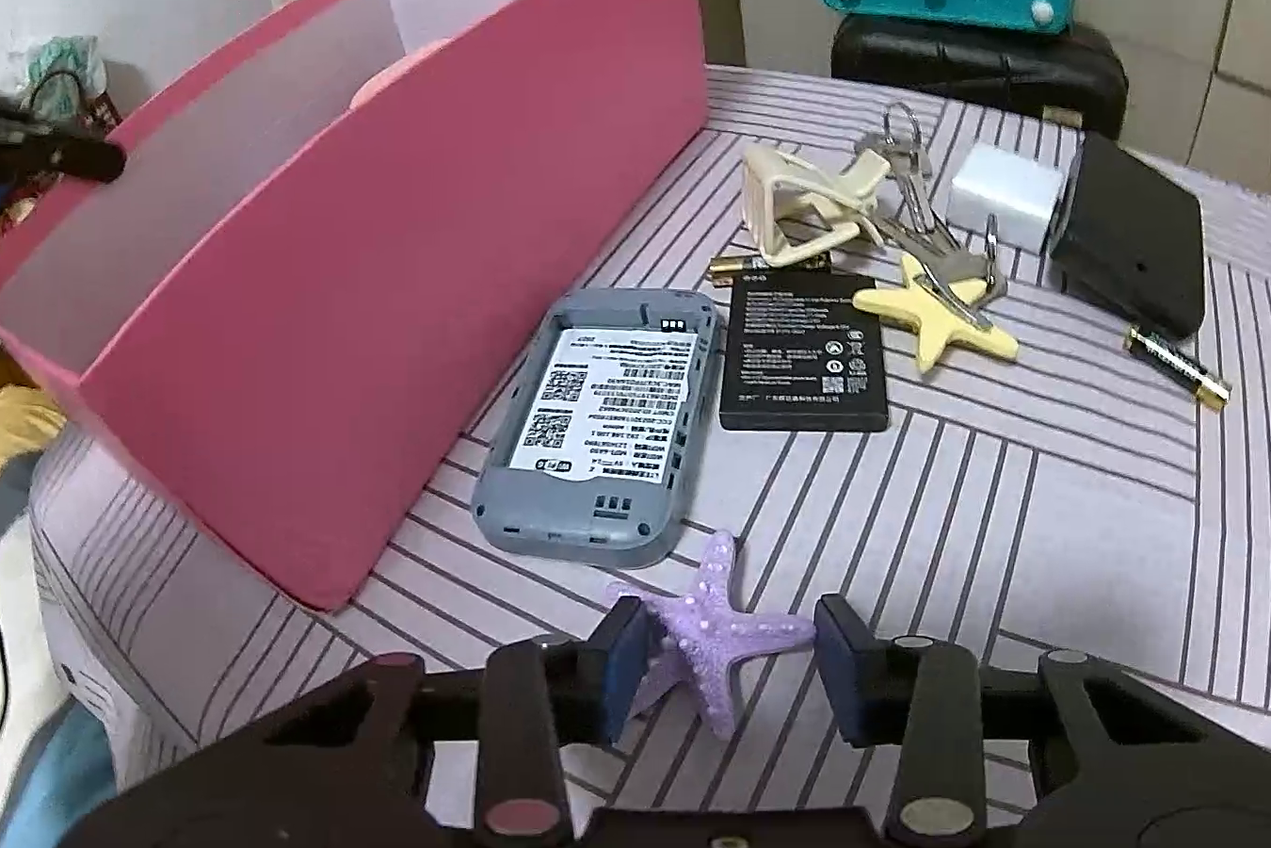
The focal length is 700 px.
- To find the small battery located at (1178, 365) in the image after spotting the purple starfish located at (710, 605), should I look left or right?
1. right
2. left
- 1
- In the horizontal range covered by the grey shell and the white charger, is the white charger at the right or left end?
1. right
2. left
- 1
- If I'm looking into the lens and want the yellow starfish located at (941, 322) moved next to the grey shell, do I move it to my left or right?
1. left
2. right
- 2
- Rotate the picture 90 degrees clockwise: which edge, bottom or top, is the black case located at (1129, 233) now closer to?
1. bottom
2. top
- 1
- Which side should I shove the pink box located at (409, 275) from, right or left, so it slides out of the frame across the more distant side edge?
1. right
2. left
- 2
- A person stands in front of the camera, facing it. Which of their hands, right or left, is farther from the black case located at (1129, 233)?
1. right
2. left
- 1
